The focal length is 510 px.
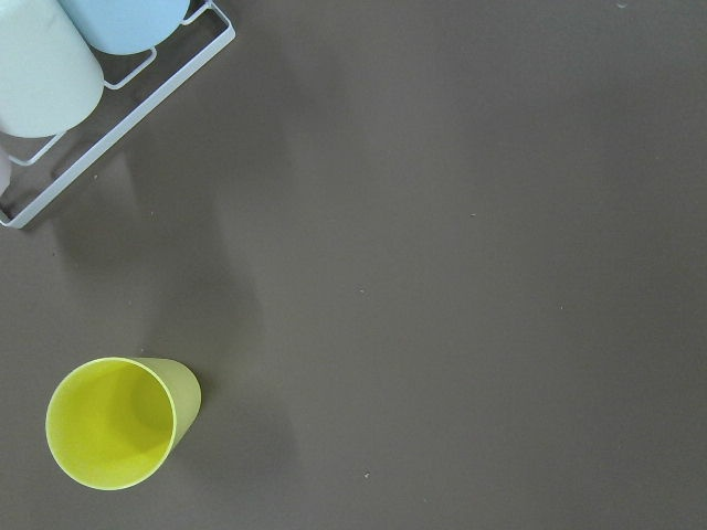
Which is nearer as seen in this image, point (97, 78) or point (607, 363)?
point (97, 78)

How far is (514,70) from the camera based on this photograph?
0.389 m

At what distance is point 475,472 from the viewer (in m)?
0.369

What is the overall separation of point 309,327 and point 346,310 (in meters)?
0.029

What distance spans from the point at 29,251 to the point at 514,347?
1.204ft

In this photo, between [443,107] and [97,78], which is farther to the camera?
[443,107]

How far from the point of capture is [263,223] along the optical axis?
38.3cm

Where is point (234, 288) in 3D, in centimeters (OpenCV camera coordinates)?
(-8.8, 1.5, 38.0)

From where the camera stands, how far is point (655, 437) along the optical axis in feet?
1.214

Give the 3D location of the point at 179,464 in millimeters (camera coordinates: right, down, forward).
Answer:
(-126, 142, 371)

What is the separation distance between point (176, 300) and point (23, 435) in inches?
5.82

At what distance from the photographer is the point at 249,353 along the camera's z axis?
376mm

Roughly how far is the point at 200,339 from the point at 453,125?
247mm

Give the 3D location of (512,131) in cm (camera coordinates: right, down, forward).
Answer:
(11.9, -10.2, 38.6)

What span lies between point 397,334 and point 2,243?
0.303 metres

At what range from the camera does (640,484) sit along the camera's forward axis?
368 millimetres

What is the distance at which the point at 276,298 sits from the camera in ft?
1.244

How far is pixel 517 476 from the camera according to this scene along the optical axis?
0.369 m

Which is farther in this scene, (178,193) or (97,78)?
(178,193)

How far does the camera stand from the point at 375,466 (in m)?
0.370

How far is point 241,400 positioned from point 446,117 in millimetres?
259
